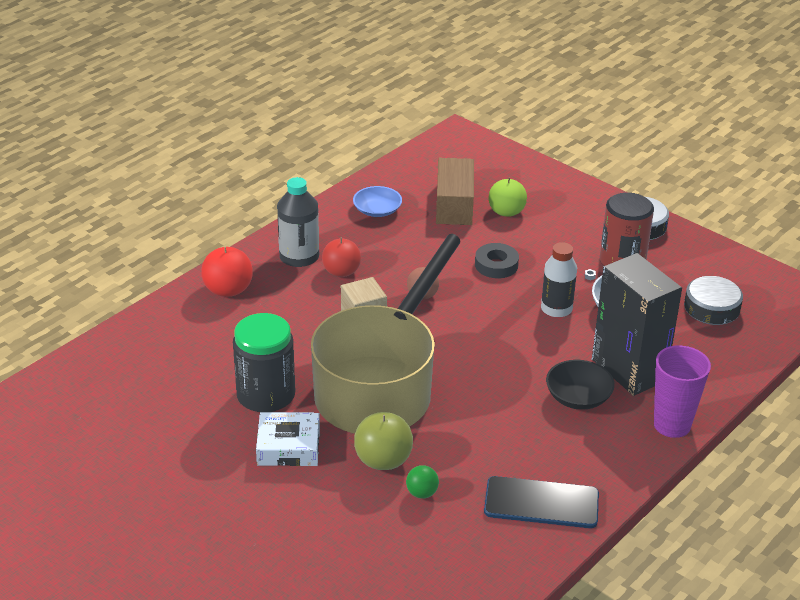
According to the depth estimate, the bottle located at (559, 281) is 2.1 metres from the camera.
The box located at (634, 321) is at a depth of 2.0 metres.
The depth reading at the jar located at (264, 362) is 1.9 metres.
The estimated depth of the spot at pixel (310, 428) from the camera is 1.9 metres.
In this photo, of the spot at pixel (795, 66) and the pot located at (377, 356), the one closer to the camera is the pot located at (377, 356).
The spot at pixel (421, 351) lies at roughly 2.0 metres from the camera.
